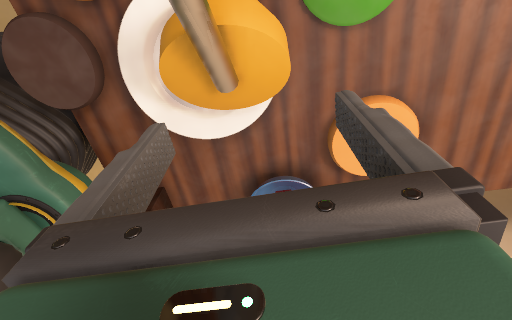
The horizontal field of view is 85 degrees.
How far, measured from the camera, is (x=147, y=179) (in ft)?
0.48

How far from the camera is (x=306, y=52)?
45.5 centimetres

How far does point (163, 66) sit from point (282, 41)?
0.15 m

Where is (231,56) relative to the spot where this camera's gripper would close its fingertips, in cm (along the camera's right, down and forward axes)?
(-2.5, -9.7, 13.8)

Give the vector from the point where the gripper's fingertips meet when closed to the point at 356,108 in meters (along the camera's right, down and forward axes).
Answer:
(0.056, -0.003, -0.039)

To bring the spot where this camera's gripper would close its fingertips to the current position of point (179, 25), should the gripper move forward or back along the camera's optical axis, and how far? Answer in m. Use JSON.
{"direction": "forward", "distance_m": 0.121}

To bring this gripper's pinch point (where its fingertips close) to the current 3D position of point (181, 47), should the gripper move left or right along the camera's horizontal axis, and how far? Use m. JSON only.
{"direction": "left", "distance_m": 0.080}

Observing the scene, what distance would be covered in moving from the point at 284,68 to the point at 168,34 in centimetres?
14.5

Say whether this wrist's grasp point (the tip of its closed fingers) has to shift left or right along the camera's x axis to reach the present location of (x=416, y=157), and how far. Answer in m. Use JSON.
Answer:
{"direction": "right", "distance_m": 0.059}

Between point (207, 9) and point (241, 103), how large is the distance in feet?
0.59

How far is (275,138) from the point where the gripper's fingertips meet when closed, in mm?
359

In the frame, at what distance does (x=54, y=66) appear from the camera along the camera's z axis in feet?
1.53

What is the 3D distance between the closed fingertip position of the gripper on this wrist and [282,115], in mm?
340

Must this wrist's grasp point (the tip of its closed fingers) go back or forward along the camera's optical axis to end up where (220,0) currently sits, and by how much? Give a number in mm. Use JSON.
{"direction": "forward", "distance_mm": 117}

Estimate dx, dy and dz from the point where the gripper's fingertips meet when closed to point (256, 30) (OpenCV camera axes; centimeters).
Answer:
(0.4, -11.6, 11.5)

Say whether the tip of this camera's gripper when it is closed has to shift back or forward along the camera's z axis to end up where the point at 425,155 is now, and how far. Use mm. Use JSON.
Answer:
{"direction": "back", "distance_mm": 87}

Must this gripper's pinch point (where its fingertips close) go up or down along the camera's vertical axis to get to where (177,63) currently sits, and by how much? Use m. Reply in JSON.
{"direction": "up", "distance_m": 0.092}

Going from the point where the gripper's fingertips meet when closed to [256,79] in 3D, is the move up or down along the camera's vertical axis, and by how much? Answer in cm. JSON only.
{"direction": "up", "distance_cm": 8.2}

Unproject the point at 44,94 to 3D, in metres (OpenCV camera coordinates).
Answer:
(-0.376, -0.116, 0.493)

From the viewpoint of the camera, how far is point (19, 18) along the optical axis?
42.9 cm
